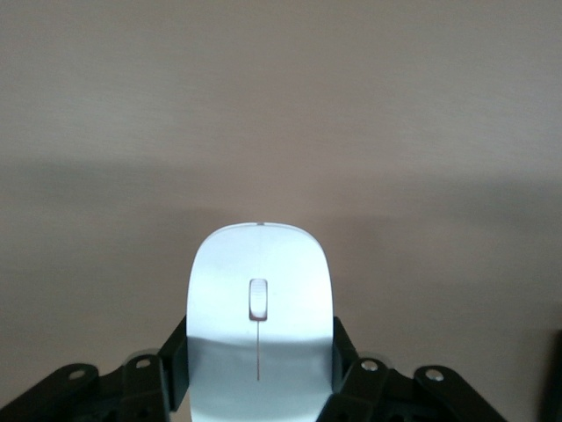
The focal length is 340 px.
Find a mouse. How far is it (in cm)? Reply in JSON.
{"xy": [260, 323], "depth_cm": 12.9}
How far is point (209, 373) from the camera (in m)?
0.129
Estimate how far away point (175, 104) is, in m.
0.227
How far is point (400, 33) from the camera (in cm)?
21.3
